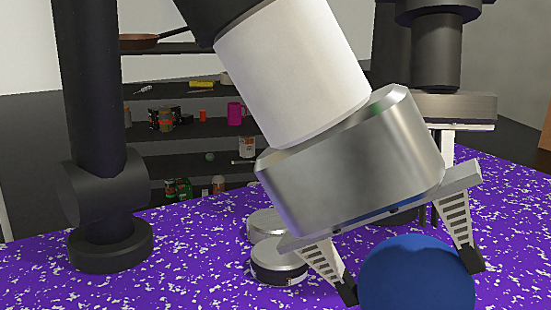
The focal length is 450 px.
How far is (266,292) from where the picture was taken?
0.60m

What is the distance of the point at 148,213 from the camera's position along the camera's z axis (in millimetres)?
813

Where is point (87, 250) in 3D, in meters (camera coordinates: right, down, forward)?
(-0.268, 0.136, 0.632)

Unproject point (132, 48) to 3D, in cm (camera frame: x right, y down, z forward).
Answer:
(-59.1, -43.7, 187.8)

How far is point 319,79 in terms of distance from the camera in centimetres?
21.6

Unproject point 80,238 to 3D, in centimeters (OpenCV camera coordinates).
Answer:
(-29.1, 12.5, 66.2)

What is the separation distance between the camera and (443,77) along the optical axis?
0.45 metres

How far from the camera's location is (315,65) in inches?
8.47

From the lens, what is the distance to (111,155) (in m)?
0.60

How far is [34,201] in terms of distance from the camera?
7.334 feet

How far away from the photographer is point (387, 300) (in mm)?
242

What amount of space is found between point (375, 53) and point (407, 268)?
55.8 centimetres

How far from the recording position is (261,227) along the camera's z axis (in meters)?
0.70
